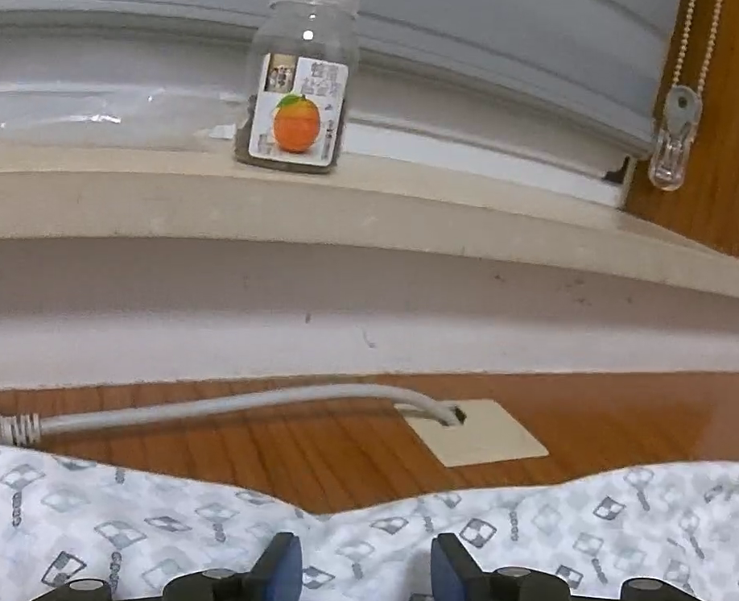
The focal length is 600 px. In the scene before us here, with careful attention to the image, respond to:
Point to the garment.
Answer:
(161,536)

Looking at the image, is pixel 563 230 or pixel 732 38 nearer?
pixel 563 230

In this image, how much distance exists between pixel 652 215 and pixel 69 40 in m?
0.462

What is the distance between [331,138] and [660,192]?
346 millimetres

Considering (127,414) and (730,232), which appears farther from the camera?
(730,232)

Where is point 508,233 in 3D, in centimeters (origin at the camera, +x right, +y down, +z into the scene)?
(6.9, -3.5, 29.4)

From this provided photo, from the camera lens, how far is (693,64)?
426 mm

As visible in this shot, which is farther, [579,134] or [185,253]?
[579,134]

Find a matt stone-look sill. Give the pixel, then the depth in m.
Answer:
[274,206], 0.239 m

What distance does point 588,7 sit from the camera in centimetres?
39.7

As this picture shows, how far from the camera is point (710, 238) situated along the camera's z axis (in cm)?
44.0

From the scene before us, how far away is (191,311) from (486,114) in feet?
0.844

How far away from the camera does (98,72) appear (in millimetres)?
287

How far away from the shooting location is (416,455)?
0.272 metres

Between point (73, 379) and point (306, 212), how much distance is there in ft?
0.461

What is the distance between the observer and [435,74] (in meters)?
0.369

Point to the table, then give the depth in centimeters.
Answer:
(274,440), 26.0 centimeters

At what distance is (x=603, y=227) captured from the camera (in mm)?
331

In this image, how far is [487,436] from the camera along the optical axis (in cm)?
30.3

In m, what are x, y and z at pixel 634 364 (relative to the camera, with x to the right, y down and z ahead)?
(0.214, 0.046, 0.448)
